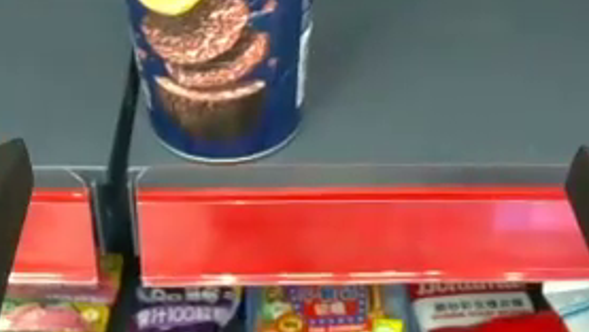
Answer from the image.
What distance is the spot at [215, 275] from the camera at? 278 mm
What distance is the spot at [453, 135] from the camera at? 293 mm
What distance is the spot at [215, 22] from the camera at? 236 mm
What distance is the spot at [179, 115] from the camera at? 266 mm
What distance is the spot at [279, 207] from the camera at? 270 mm
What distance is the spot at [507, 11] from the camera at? 366 mm
